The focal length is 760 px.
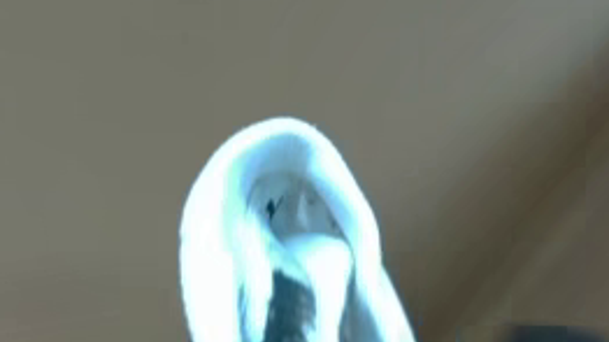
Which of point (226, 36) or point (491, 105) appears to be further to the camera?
point (491, 105)

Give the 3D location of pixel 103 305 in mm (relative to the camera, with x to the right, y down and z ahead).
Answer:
(-159, 105, 606)

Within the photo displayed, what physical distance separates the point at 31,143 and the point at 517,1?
1.307 ft

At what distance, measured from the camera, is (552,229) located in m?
0.904

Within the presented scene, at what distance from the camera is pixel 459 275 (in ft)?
2.893

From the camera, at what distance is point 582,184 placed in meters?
0.870

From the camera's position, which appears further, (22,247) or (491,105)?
(491,105)

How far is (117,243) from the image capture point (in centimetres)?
57.1

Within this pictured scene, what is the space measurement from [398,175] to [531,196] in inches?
8.82

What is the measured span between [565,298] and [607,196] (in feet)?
0.434

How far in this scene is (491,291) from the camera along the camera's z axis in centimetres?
94.4

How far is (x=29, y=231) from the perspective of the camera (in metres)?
0.519

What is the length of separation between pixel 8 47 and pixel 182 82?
121 mm

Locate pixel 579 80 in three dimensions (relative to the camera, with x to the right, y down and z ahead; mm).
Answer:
(269, -90, 744)

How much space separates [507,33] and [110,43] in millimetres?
350

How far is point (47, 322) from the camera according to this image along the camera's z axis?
584 mm

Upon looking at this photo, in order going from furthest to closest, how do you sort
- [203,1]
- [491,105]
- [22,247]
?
[491,105] → [22,247] → [203,1]

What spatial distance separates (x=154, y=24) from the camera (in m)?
0.462

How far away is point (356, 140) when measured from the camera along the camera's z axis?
63.2 centimetres

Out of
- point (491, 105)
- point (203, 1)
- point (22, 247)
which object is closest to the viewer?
point (203, 1)

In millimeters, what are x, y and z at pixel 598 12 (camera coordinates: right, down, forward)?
(268, -145, 688)

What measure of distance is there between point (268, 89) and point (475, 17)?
18.7cm

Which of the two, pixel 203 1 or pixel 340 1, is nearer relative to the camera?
pixel 203 1
